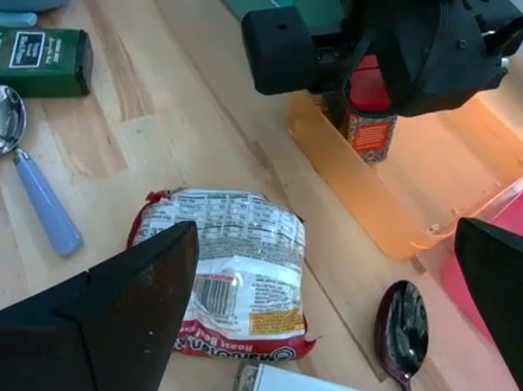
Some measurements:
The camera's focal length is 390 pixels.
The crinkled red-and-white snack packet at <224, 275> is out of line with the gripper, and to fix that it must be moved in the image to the right.
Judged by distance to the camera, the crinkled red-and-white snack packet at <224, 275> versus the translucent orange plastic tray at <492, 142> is closer.
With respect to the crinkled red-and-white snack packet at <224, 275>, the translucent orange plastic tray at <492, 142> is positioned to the right in the frame.
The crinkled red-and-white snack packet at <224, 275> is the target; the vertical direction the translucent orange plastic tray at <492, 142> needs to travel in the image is down.
